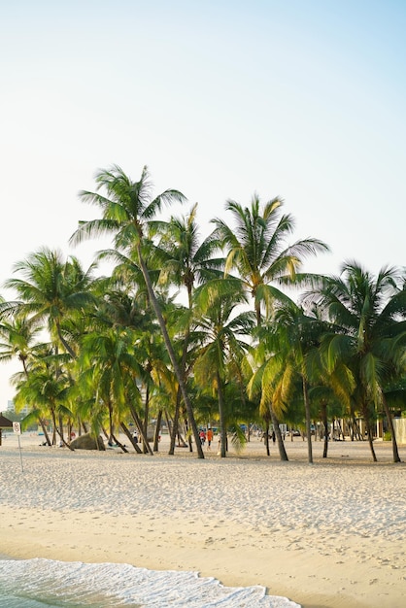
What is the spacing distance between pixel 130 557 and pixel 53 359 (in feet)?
85.4

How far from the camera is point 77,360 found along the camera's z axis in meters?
29.0

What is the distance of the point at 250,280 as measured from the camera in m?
24.0

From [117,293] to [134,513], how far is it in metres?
21.4

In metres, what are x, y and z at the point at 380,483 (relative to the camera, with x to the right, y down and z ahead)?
(4.14, 4.18, 15.23)

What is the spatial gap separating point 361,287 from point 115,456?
42.9 ft

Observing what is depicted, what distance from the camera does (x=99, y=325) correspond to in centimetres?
3194

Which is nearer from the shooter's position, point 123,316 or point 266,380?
point 266,380

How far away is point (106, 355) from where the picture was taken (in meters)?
27.5

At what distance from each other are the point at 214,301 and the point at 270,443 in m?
35.5

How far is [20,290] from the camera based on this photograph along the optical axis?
31.2 m

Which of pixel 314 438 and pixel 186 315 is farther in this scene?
pixel 314 438

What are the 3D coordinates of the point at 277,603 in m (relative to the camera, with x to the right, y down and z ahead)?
(0.74, 2.98, 6.48)

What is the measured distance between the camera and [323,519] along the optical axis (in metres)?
10.1

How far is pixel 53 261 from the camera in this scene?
31.7 m

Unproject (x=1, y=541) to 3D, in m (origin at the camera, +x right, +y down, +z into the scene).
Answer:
(-3.06, 3.61, 9.92)

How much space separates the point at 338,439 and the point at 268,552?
61299 millimetres

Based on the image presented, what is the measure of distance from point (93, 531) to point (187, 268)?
1666cm

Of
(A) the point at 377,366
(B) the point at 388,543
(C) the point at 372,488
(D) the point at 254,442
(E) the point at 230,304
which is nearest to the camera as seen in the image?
(B) the point at 388,543

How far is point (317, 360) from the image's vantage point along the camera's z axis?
21766 mm

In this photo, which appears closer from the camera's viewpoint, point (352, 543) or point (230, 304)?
point (352, 543)

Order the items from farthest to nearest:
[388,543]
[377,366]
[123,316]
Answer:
[123,316] → [377,366] → [388,543]

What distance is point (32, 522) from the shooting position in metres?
11.1
